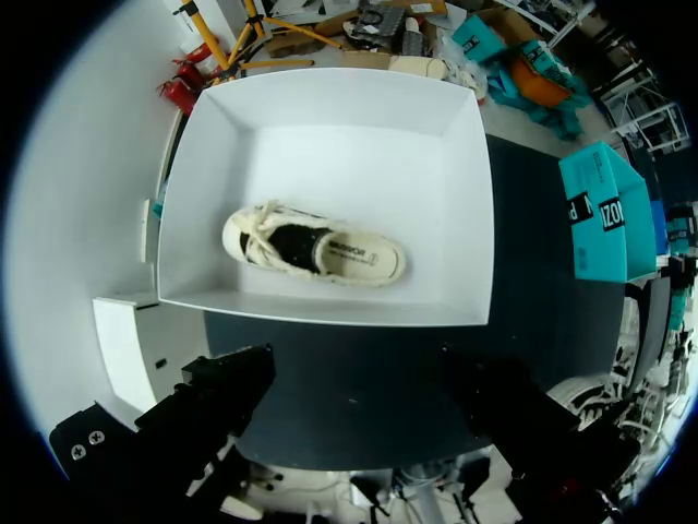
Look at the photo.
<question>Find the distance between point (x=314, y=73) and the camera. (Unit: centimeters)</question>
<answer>Approximately 20.8 centimeters</answer>
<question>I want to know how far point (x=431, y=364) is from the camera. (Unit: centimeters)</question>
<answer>Approximately 34.8 centimeters</answer>
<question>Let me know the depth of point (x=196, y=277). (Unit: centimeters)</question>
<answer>Approximately 28.1 centimeters</answer>
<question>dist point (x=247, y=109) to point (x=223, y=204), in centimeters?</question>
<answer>Approximately 16.6 centimeters</answer>
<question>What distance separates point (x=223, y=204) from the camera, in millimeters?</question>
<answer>Approximately 336 millimeters</answer>
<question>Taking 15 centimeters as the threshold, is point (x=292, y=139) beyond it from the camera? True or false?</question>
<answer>True</answer>
